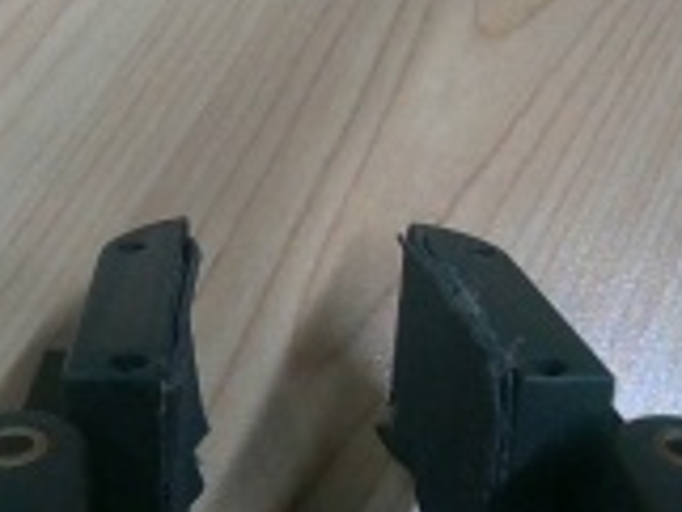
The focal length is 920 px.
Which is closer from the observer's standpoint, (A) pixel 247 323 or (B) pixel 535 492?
(B) pixel 535 492

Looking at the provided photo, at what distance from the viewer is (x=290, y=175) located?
0.12 meters

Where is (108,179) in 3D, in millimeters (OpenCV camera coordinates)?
(-31, -10, 118)

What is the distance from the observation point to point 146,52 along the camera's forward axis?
0.420 ft

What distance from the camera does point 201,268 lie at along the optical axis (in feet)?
0.38

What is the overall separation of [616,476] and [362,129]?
0.07 meters

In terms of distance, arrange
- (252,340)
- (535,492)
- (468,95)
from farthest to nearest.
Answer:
(468,95)
(252,340)
(535,492)

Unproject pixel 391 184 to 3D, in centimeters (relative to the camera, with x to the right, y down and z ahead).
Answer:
(0.6, -1.0, 12.6)

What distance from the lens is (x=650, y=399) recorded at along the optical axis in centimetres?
11.9

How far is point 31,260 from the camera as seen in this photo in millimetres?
112

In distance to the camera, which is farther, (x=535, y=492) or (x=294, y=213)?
(x=294, y=213)

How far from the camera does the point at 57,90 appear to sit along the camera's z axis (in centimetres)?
12.3

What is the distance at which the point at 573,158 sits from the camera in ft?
0.44

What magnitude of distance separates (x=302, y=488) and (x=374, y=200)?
0.04 m

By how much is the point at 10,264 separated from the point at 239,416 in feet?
0.11

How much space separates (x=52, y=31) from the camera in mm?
127

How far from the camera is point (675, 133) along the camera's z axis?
5.42 inches

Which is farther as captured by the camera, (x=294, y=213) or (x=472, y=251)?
(x=294, y=213)

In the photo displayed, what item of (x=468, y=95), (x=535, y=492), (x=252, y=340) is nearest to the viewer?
(x=535, y=492)

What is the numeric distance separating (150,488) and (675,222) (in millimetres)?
87

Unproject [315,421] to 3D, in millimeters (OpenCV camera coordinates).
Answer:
(-3, 20, 110)

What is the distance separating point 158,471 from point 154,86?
0.226ft

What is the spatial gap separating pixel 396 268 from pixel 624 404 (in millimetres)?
32
